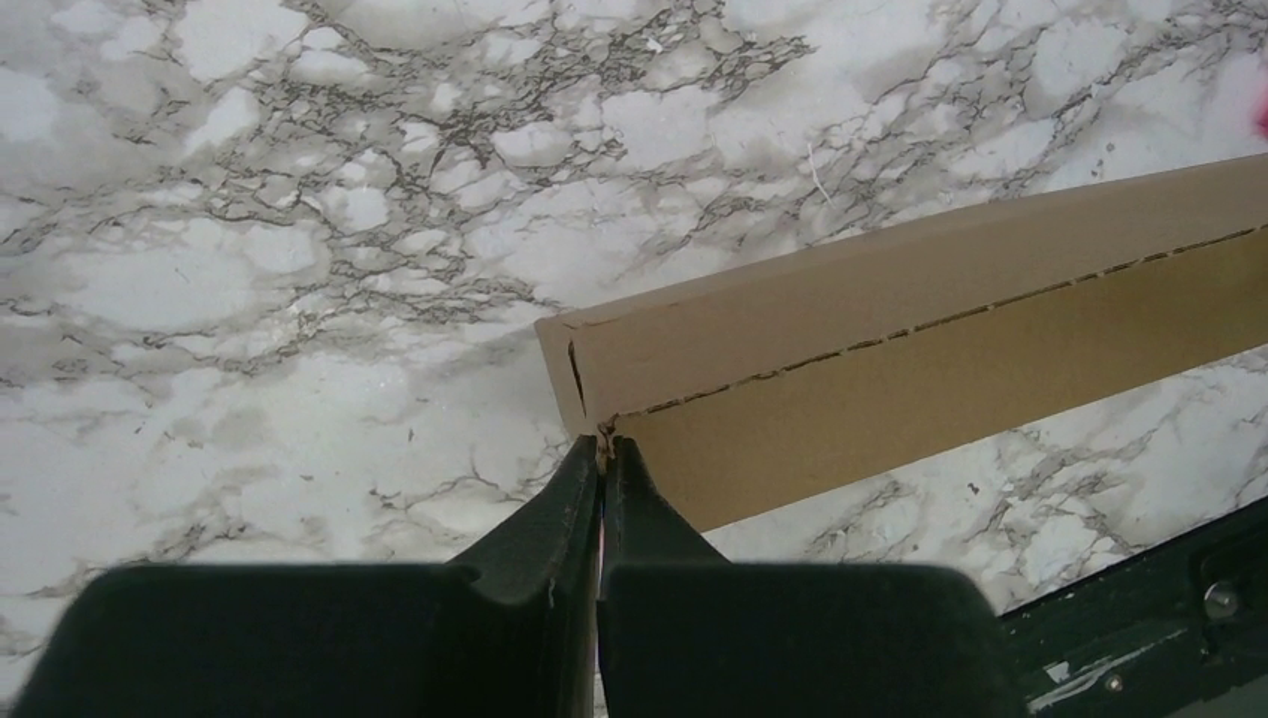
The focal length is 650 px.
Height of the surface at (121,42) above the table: 0 centimeters
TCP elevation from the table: 20 centimeters
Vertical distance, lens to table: 35 centimeters
